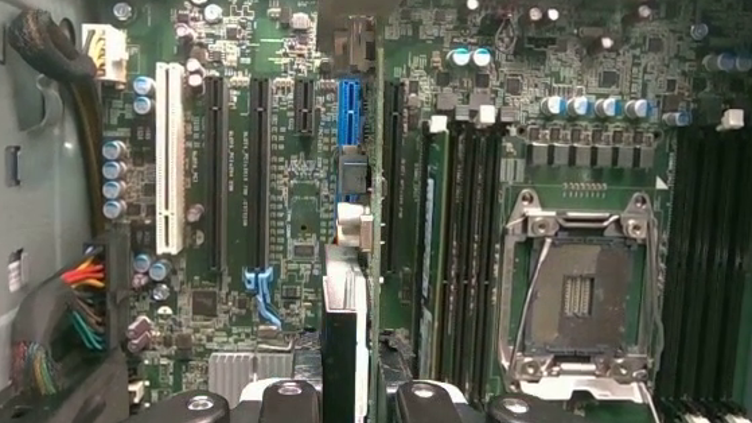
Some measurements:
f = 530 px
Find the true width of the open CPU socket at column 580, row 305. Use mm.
The physical width of the open CPU socket at column 580, row 305 comes out to 79 mm.

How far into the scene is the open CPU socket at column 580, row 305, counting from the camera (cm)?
Measured from the camera, the open CPU socket at column 580, row 305 is 25.9 cm away.

